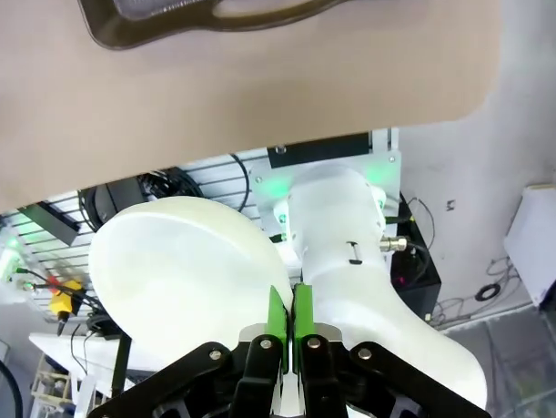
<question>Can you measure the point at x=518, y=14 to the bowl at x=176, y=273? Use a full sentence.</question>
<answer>Measured in 3D, the distance from the point at x=518, y=14 to the bowl at x=176, y=273 is 150.0 centimeters.</answer>
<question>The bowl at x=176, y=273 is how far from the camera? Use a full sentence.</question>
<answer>The depth of the bowl at x=176, y=273 is 16.7 centimeters.</answer>
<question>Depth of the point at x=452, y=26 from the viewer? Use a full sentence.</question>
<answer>Along the camera's viewing axis, the point at x=452, y=26 is 23.7 centimeters out.</answer>
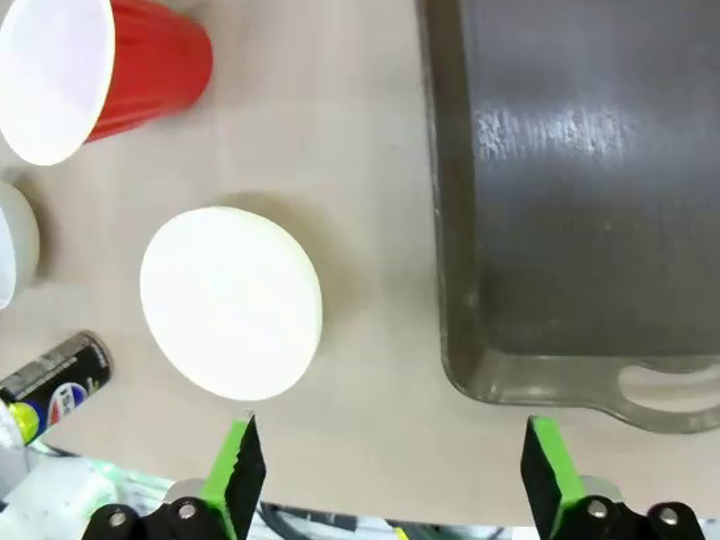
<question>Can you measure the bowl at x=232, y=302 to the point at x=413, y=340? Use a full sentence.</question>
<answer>Measured in 3D, the distance from the bowl at x=232, y=302 to the point at x=413, y=340 is 10.9 centimeters.</answer>
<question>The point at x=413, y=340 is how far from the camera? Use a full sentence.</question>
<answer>The depth of the point at x=413, y=340 is 28.4 centimeters.</answer>
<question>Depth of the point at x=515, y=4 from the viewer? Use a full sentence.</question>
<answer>Along the camera's viewing axis, the point at x=515, y=4 is 20.7 centimeters out.</answer>
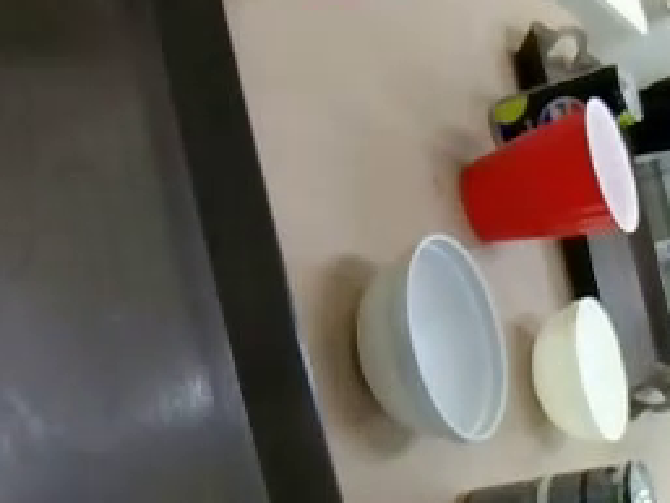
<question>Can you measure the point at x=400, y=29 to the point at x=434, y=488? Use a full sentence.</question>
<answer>Measured in 3D, the distance from the point at x=400, y=29 to the point at x=434, y=488 is 31.2 centimeters.</answer>
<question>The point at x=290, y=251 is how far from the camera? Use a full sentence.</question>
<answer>The depth of the point at x=290, y=251 is 47.0 centimeters.</answer>
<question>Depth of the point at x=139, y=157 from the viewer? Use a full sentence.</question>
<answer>Along the camera's viewing axis, the point at x=139, y=157 is 40.1 centimeters out.</answer>
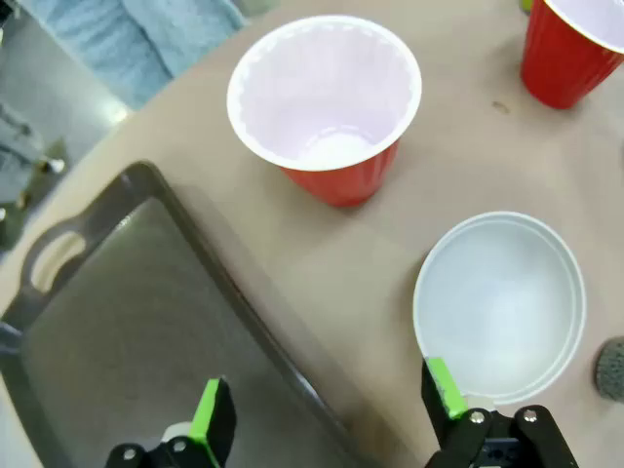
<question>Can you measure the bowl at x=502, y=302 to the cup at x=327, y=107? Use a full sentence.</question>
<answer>Measured in 3D, the distance from the bowl at x=502, y=302 to the cup at x=327, y=107 is 18.3 centimeters.</answer>
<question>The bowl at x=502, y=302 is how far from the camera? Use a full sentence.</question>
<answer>The depth of the bowl at x=502, y=302 is 21.0 centimeters.</answer>
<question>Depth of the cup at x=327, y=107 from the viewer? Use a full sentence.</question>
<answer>Along the camera's viewing axis, the cup at x=327, y=107 is 24.2 centimeters out.</answer>
